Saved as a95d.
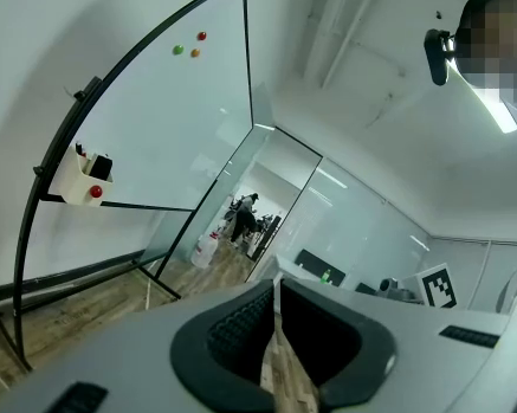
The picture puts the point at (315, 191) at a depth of 2.35 m.
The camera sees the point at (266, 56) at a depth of 1.48 m.
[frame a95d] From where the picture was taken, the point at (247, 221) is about 3.37 m away.
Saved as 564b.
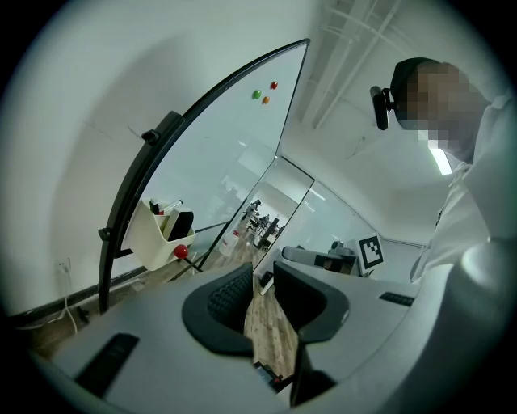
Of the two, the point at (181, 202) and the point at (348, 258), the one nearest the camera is the point at (348, 258).
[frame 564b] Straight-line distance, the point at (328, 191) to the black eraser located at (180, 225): 2.56 m.
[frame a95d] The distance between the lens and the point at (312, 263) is 2.31 m.
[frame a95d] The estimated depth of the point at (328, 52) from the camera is 1.77 m.
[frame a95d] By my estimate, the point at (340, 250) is 2.30 m from the camera.
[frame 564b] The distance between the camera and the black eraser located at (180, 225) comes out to 0.24 m.
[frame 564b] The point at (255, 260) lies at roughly 2.88 m from the camera.
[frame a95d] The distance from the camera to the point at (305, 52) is 1.94 m.
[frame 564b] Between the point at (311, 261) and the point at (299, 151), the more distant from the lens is the point at (299, 151).
